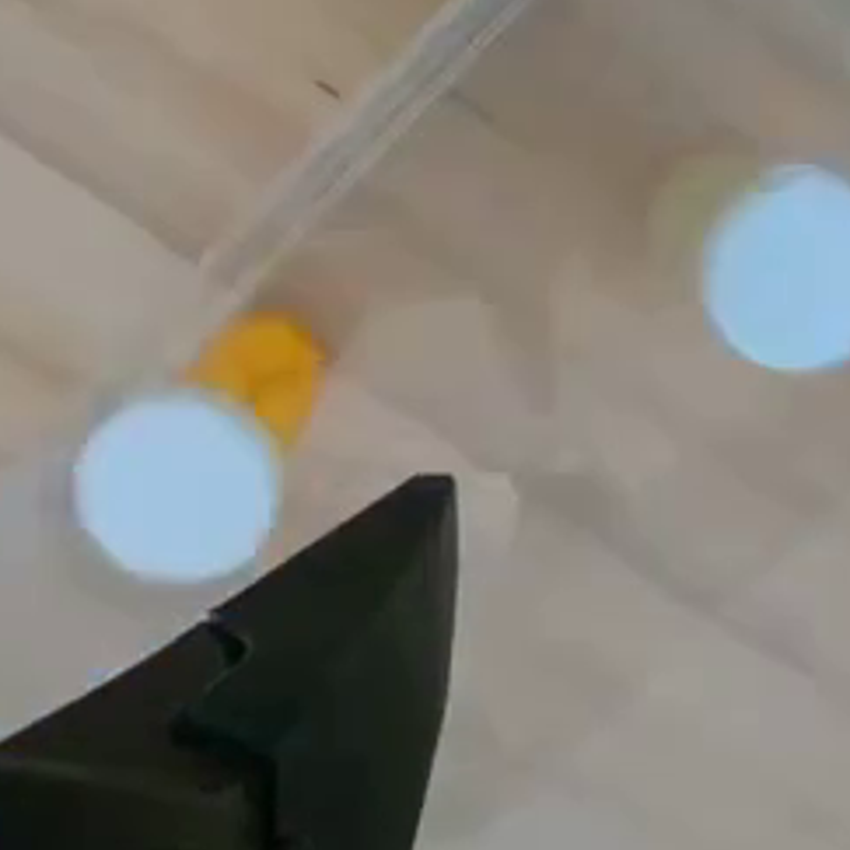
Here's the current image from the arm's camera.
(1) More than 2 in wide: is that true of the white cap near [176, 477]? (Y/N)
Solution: N
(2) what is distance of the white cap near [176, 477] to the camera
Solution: around 6.0 in
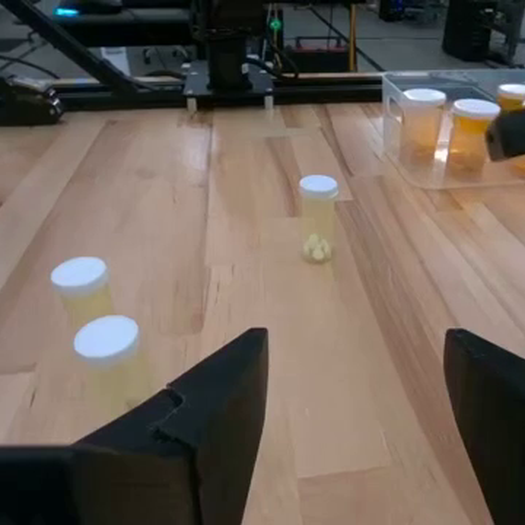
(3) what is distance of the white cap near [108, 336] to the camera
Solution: around 8.1 in
